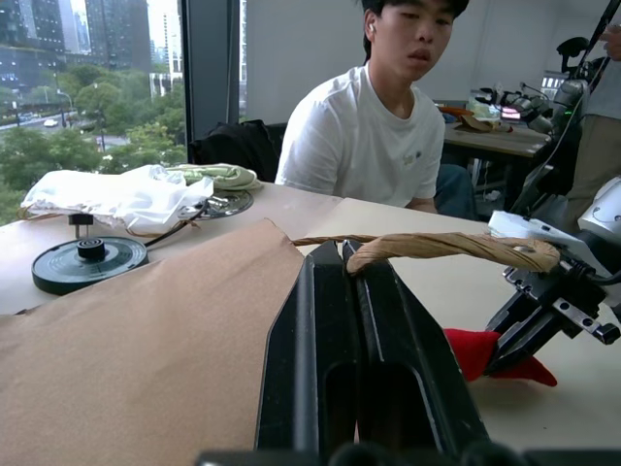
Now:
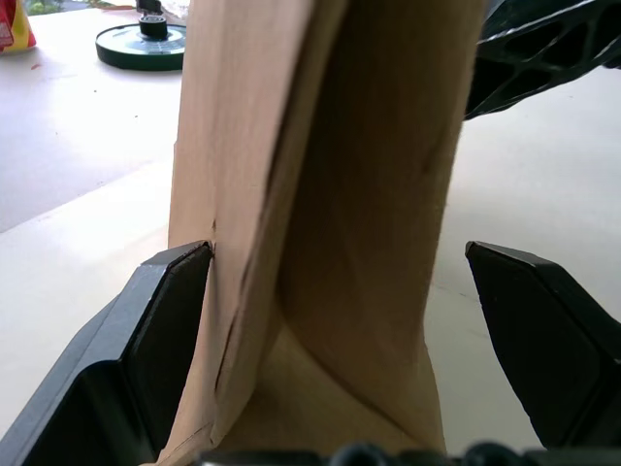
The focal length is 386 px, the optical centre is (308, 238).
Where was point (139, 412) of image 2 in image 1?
on the gripper
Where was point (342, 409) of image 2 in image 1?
out of view
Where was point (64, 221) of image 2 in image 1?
out of view
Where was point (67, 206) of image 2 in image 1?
out of view
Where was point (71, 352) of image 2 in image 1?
on the gripper
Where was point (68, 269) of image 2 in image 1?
out of view
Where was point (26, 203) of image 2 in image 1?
out of view
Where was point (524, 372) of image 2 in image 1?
on the gripper
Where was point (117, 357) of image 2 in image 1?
out of view
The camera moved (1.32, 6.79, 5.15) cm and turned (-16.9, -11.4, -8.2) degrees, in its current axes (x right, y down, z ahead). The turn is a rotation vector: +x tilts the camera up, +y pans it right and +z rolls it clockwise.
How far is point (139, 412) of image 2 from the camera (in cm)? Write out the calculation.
Same point in image 1: it moves with the camera, so can't triangulate
Depth by eye: about 6.4 cm
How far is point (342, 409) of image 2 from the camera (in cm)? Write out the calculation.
Same point in image 1: out of view, so can't triangulate
Depth by eye: about 10.5 cm
